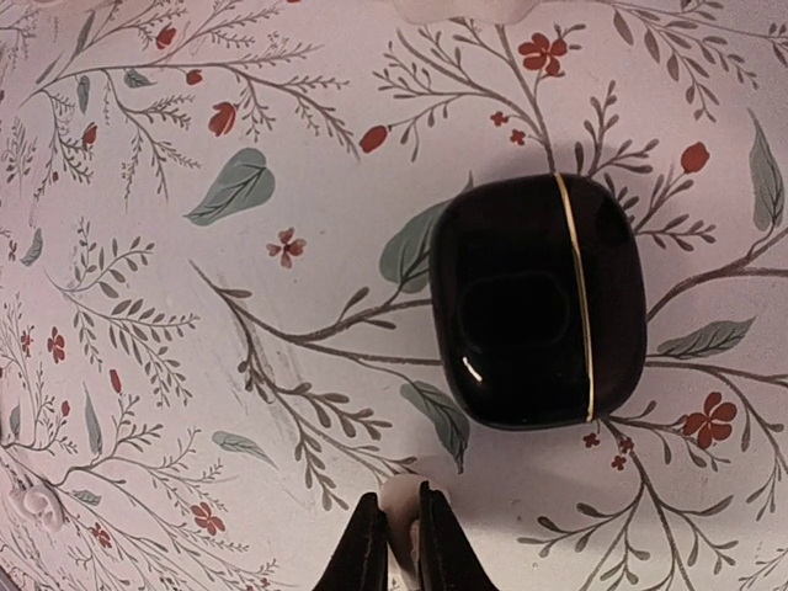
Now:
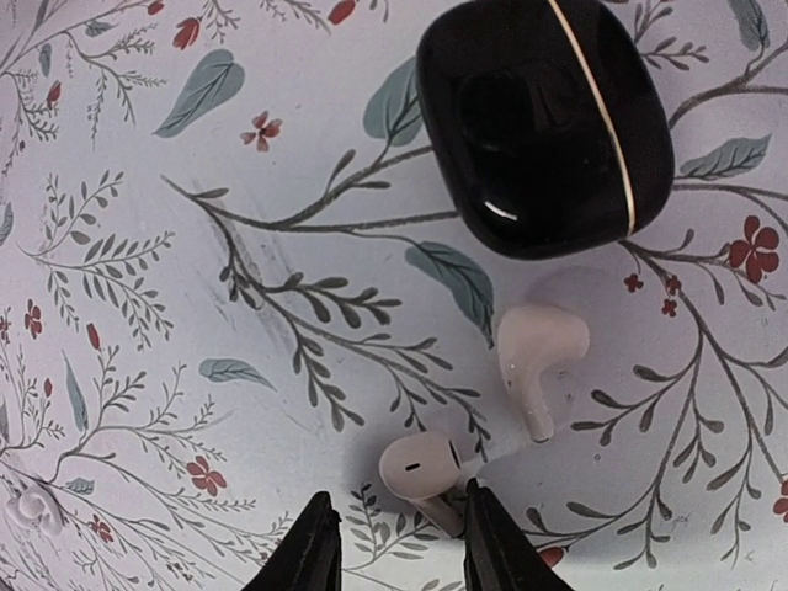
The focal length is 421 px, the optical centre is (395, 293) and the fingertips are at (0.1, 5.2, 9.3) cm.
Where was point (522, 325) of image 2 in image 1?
[488, 461]
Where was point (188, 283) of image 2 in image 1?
[209, 365]
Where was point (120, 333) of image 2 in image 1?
[141, 386]
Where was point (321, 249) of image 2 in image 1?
[330, 368]
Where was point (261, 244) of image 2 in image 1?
[277, 350]
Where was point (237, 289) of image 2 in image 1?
[252, 382]
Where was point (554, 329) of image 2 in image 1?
[515, 468]
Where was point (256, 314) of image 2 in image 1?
[267, 407]
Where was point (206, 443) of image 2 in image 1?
[211, 494]
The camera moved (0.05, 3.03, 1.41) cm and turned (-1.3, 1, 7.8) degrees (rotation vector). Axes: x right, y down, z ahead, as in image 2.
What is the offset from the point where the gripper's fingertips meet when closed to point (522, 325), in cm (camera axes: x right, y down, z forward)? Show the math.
Same point in image 1: (488, 461)
Lens distortion: too large to triangulate
Estimated depth ≈ 8.6 cm
Right of the camera = (x - centre x) × depth / focal length = (522 - 395) × 8.6 / 421 = 2.6 cm
Down from the camera = (y - centre y) × depth / focal length = (325 - 293) × 8.6 / 421 = 0.7 cm
From the fingertips = (right, down, depth) - fingertips = (2.6, 0.7, 8.6) - (0.1, 5.2, 9.3) = (2.5, -4.5, -0.7) cm
Would closing now pinch that exact spot? no
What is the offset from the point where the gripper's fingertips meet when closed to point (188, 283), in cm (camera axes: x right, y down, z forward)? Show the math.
Same point in image 1: (209, 365)
Lens distortion: too large to triangulate
Estimated depth ≈ 10.7 cm
Right of the camera ≈ -5.7 cm
Down from the camera ≈ -0.3 cm
From the fingertips = (right, down, depth) - fingertips = (-5.7, -0.3, 10.7) - (0.1, 5.2, 9.3) = (-5.8, -5.5, 1.4) cm
Would closing now pinch that exact spot? no
